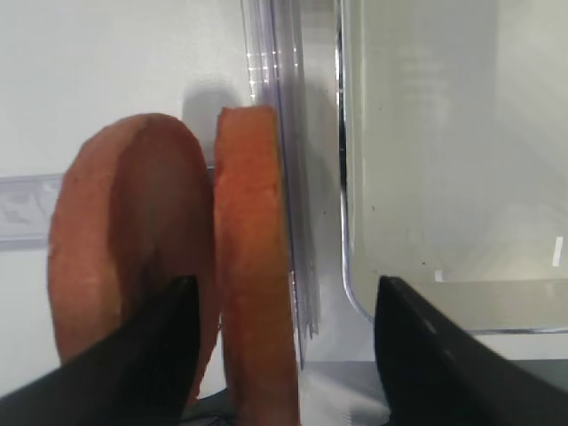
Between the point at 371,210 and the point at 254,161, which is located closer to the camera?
the point at 254,161

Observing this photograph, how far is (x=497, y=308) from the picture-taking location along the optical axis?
0.187 meters

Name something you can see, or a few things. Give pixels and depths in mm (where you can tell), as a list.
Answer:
- rack wall (288, 177)
- bun (253, 267): 94 mm

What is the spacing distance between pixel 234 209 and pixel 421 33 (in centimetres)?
11.0

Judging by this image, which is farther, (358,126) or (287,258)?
(358,126)

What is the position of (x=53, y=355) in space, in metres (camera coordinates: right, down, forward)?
(-0.120, 0.084, 0.227)

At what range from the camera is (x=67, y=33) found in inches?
6.84

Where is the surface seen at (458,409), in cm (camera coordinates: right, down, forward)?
(2.7, 3.4, 6.9)

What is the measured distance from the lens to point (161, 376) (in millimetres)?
89

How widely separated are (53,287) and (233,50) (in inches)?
4.36

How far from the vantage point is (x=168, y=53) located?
0.173m

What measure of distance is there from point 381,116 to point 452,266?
7.6 centimetres

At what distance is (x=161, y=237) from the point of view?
0.123m

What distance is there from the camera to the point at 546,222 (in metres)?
0.184

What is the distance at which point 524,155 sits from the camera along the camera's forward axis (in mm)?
175

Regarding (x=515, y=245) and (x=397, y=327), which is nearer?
(x=397, y=327)

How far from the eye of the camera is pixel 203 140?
184mm

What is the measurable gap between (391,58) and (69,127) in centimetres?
13.6
